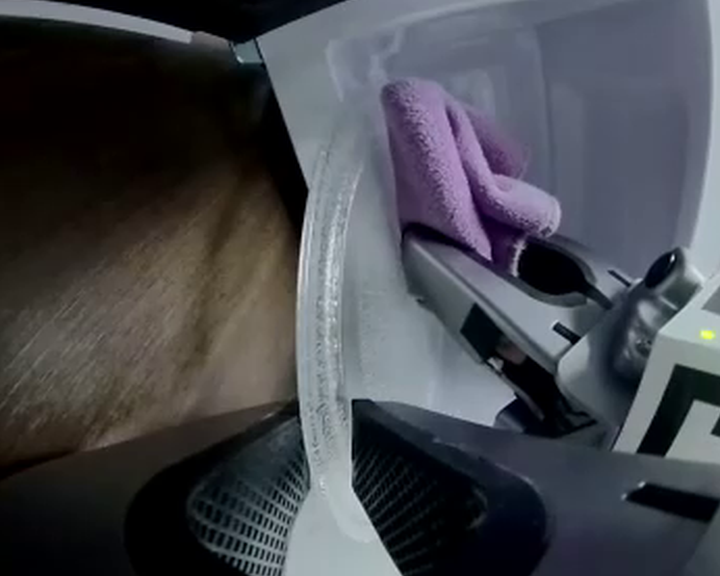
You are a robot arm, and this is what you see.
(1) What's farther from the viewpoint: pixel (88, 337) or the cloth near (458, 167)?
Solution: The cloth near (458, 167)
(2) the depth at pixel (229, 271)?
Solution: 124 mm
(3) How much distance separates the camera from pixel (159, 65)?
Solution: 83 mm
